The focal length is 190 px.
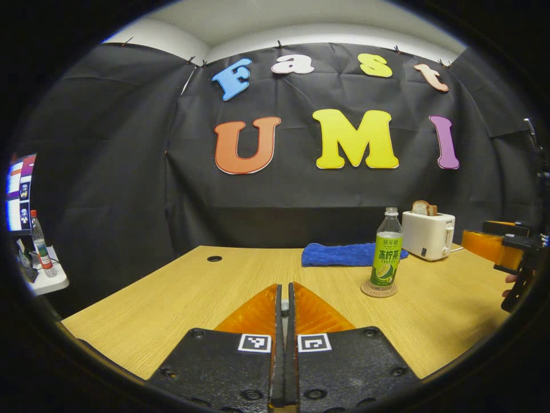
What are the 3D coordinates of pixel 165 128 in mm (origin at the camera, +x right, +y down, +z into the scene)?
(-580, -470, 761)

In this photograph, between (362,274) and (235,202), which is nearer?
(362,274)

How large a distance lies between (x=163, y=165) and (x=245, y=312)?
0.92 m

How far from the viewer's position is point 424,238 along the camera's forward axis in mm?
410

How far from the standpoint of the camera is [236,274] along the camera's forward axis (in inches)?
18.55

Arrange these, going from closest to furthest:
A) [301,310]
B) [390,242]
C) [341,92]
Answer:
[301,310] < [390,242] < [341,92]

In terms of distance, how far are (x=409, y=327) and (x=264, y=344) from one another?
0.951ft

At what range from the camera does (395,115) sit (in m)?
0.57

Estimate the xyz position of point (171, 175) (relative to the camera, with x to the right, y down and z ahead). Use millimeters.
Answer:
(-512, -176, 787)

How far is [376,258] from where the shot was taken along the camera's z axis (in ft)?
1.04

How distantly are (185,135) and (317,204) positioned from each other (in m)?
0.74

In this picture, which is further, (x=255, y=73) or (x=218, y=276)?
(x=255, y=73)

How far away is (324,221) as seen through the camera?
665 millimetres

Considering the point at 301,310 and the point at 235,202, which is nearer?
the point at 301,310

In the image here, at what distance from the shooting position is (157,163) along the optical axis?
744mm

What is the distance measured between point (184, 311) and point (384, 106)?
1.03 metres

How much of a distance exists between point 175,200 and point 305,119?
2.385 feet

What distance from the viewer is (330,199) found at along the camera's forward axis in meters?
0.66

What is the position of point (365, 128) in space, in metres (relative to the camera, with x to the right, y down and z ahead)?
(0.364, -0.363, 0.618)

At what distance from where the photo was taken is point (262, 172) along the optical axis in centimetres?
72.8

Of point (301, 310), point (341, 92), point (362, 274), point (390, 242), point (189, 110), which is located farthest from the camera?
point (189, 110)

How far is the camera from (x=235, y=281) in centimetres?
42.3

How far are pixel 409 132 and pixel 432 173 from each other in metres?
0.22
